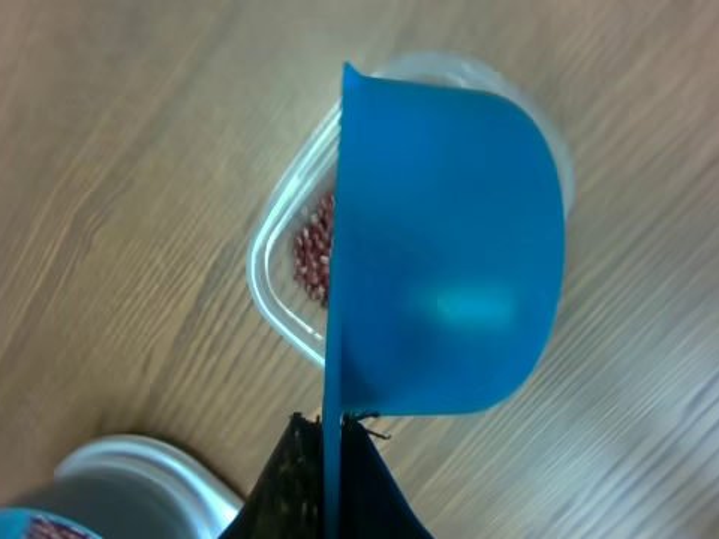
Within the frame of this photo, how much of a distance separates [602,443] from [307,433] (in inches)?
11.79

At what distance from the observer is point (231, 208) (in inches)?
12.69

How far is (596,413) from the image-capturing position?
12.43 inches

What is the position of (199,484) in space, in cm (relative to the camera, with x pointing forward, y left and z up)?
(33.5, 11.2, -15.1)

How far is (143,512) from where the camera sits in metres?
0.29

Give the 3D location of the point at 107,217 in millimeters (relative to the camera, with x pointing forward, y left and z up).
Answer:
(334, 179, 37)

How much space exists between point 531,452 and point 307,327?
181mm

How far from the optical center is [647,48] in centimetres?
27.7

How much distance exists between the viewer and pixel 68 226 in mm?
339

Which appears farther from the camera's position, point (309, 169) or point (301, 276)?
point (301, 276)

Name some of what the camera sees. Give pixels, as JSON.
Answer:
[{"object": "blue scoop", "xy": [451, 256]}]

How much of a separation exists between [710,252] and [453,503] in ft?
0.75

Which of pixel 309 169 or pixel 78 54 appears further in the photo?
pixel 78 54

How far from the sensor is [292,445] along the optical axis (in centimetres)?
7.8

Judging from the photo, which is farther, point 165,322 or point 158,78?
point 165,322

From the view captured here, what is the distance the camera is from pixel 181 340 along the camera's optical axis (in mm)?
343

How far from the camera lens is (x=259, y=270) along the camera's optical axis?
0.817 ft

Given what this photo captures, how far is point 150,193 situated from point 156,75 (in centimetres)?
7.8
